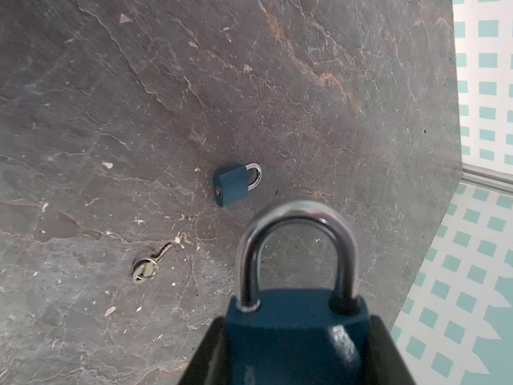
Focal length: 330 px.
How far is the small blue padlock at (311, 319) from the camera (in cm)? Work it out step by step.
Real span ~ 3.6 cm
Edges: (226, 321), (368, 318)
Span in pixels = sqrt((368 - 226)**2 + (321 - 318)**2) = 142 px
Depth = focal length * real span / span in pixels = 330 * 3.6 / 142 = 8.4 cm
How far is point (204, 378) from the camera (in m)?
0.07
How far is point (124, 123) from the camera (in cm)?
18.8
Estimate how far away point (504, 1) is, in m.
0.50
